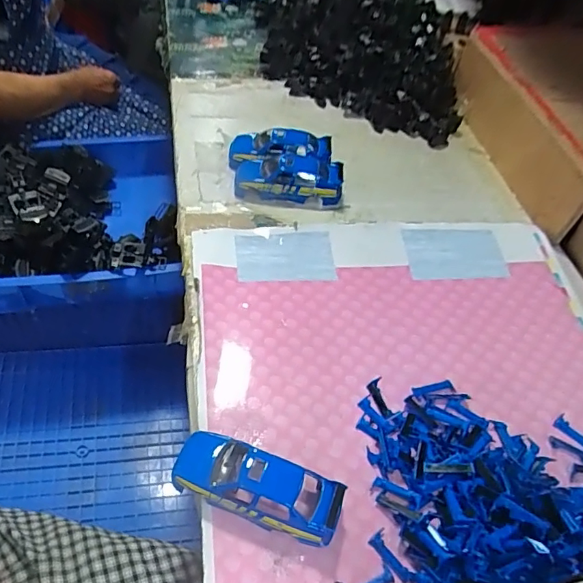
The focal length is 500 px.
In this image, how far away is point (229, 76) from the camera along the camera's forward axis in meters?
0.851

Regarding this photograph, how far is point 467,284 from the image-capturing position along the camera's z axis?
0.587m

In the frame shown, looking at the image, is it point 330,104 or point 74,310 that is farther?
point 74,310

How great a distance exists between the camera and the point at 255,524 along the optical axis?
36.8 centimetres

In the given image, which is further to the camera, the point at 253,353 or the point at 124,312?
the point at 124,312

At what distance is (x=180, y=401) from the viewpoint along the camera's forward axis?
3.055 ft

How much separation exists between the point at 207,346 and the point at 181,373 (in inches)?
20.47

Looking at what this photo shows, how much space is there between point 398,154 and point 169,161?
0.490m

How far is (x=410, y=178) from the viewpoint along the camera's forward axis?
70.9cm

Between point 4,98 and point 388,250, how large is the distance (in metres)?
0.743

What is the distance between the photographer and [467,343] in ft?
1.742

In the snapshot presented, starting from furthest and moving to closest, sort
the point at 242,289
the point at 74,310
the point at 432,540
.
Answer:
the point at 74,310, the point at 242,289, the point at 432,540

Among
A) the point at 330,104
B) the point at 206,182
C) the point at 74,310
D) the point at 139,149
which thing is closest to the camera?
the point at 206,182

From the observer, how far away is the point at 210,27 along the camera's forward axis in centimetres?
99.2

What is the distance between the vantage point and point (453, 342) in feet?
1.728

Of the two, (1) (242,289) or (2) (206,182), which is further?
(2) (206,182)

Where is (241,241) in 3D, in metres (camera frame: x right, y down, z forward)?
(-0.060, -0.054, 0.580)

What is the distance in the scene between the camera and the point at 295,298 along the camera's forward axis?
1.753 feet

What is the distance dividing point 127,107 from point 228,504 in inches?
41.25

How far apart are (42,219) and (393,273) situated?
559 mm

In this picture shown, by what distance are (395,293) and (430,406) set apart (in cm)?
14.1

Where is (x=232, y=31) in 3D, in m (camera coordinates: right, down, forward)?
(-0.116, -0.460, 0.960)

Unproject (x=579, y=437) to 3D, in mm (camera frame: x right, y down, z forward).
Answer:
(245, 130, 468)
